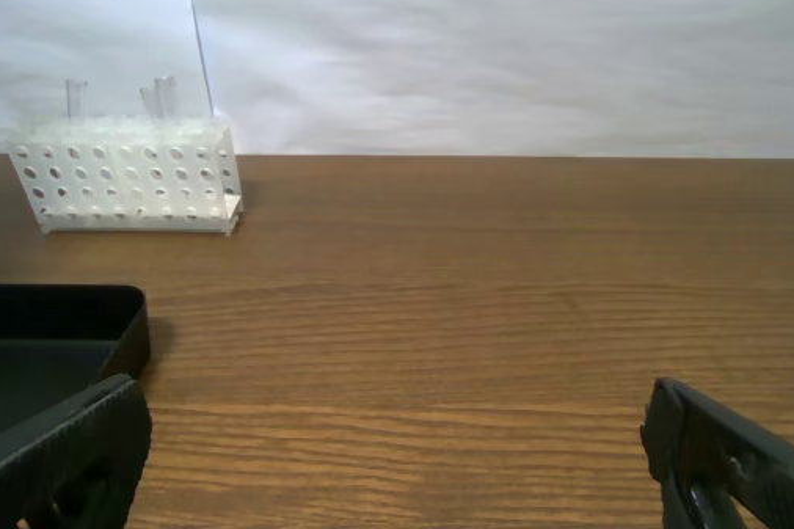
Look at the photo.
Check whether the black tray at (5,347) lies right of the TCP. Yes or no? No
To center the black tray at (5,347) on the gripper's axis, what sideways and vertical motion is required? Left: 266 millimeters; down: 146 millimeters
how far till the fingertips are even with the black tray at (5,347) 194 millimeters
